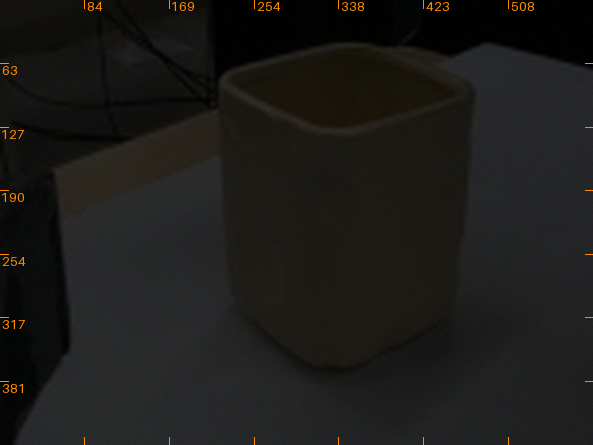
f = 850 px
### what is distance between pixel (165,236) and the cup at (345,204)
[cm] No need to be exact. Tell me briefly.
Straight line: 17cm.

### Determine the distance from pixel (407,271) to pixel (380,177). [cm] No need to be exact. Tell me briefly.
Just about 5cm.

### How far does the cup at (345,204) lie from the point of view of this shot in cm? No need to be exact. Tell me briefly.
Depth: 31cm.

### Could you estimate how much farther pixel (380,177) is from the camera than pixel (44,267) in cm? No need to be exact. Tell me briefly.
Pixel (380,177) is 21cm farther back.

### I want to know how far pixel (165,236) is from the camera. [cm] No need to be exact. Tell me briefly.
Approximately 45cm.

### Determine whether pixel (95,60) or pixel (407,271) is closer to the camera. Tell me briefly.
Pixel (407,271) is closer to the camera.

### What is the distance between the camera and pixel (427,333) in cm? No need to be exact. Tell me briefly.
About 38cm.

